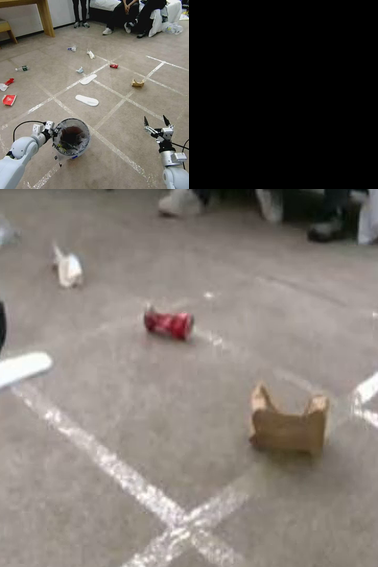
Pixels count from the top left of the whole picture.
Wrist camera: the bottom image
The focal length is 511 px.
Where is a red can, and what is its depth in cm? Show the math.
Position in the image: (167, 324)
Endpoints: (142, 319), (192, 328)
Apparent size = √((192 − 142)² + (328 − 319)²) = 51 px
Actual size ≈ 13.8 cm
Distance from the camera = focal length × actual size ÷ apparent size = 511 × 13.8 ÷ 51 = 138.3 cm
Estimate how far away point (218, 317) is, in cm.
153.1
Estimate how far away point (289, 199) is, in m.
3.112
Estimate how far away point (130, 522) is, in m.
0.778
